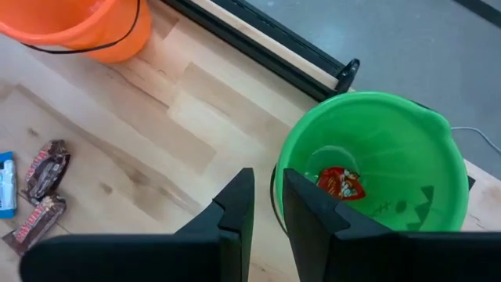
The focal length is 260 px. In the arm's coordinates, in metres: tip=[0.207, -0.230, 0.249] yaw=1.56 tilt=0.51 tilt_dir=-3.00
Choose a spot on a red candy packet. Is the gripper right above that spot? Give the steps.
Red candy packet: at (338, 179)
Spot straight below the gripper: (271, 179)
Error right in the picture ≈ 0.085 m
Error up in the picture ≈ 0.000 m
Picture right, in the arm's axes = (cos(yaw), sin(yaw)) = (cos(1.56), sin(1.56)) = (0.011, 1.000)
Picture up, in the arm's axes = (-sin(yaw), cos(yaw)) = (-1.000, 0.011)
Move = error right * picture right + error up * picture up = 0.085 * (0.011, 1.000) + 0.000 * (-1.000, 0.011) = (0.001, 0.085) m
New position = tip + move = (0.207, -0.230) + (0.001, 0.085) = (0.208, -0.145) m
Distance to move = sqrt(0.001^2 + 0.085^2) = 0.085 m
Lined up (within 0.02 m)? 0.085 >= 0.02, so no
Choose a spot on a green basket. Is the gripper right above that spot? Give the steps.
Green basket: at (368, 132)
Spot straight below the gripper: (271, 179)
Error right in the picture ≈ 0.115 m
Error up in the picture ≈ 0.055 m
Picture right, in the arm's axes = (cos(yaw), sin(yaw)) = (cos(1.56), sin(1.56)) = (0.011, 1.000)
Picture up, in the arm's axes = (-sin(yaw), cos(yaw)) = (-1.000, 0.011)
Move = error right * picture right + error up * picture up = 0.115 * (0.011, 1.000) + 0.055 * (-1.000, 0.011) = (-0.054, 0.116) m
New position = tip + move = (0.207, -0.230) + (-0.054, 0.116) = (0.153, -0.114) m
Distance to move = sqrt((-0.054)^2 + 0.116^2) = 0.128 m
Lined up (within 0.02 m)? 0.128 >= 0.02, so no
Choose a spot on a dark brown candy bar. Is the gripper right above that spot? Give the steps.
Dark brown candy bar: at (23, 237)
Spot straight below the gripper: (271, 179)
Error right in the picture ≈ -0.341 m
Error up in the picture ≈ -0.083 m
Picture right, in the arm's axes = (cos(yaw), sin(yaw)) = (cos(1.56), sin(1.56)) = (0.011, 1.000)
Picture up, in the arm's axes = (-sin(yaw), cos(yaw)) = (-1.000, 0.011)
Move = error right * picture right + error up * picture up = -0.341 * (0.011, 1.000) + (-0.083) * (-1.000, 0.011) = (0.079, -0.342) m
New position = tip + move = (0.207, -0.230) + (0.079, -0.342) = (0.286, -0.572) m
Distance to move = sqrt(0.079^2 + (-0.342)^2) = 0.351 m
Lined up (within 0.02 m)? 0.351 >= 0.02, so no
